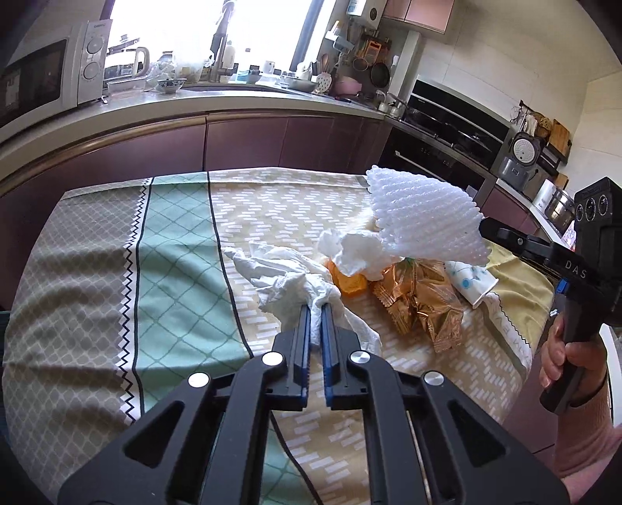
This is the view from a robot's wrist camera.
Question: Depth reading at the spot at pixel (140,332) (cm)?
Answer: Roughly 13.6cm

Question: How big is the depth gap between the spot at pixel (336,168) and the spot at pixel (385,221) (cm)?
Answer: Roughly 118.0cm

Question: Give me the range from the camera to the spot at pixel (215,338). [cm]
Answer: Roughly 15.6cm

Question: Tell me the distance between the camera and the spot at pixel (341,441). [cm]
Answer: Roughly 12.2cm

Question: Determine the distance from the spot at pixel (140,332) to the spot at pixel (336,168). [cm]
Answer: Roughly 135.0cm

Question: Let me know whether the spot at pixel (388,267) is farther from the camera than 32cm. (Y/N)
Answer: N

